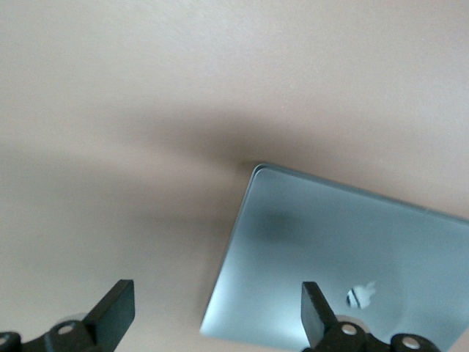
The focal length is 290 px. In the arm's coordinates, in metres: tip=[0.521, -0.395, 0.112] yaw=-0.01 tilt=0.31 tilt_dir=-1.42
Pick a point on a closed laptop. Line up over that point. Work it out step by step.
Closed laptop: pixel (345, 271)
Going straight down, the gripper lands at: (219, 199)
Gap right in the image ≈ 0.129 m
Gap up in the image ≈ -0.087 m
Image right, in the arm's axes = (cos(yaw), sin(yaw)) = (cos(-0.01), sin(-0.01)) = (1.000, -0.010)
Image up, in the arm's axes = (-sin(yaw), cos(yaw)) = (0.010, 1.000)
Move = gap right × image right + gap up × image up = 0.129 × (1.000, -0.010) + (-0.087) × (0.010, 1.000) = (0.128, -0.088) m
Target = tip + move = (0.521, -0.395) + (0.128, -0.088) = (0.649, -0.483) m
Length of the move = √(0.128² + (-0.088)²) = 0.155 m
Already lined up (within 0.02 m)? 0.155 ≥ 0.02, so no
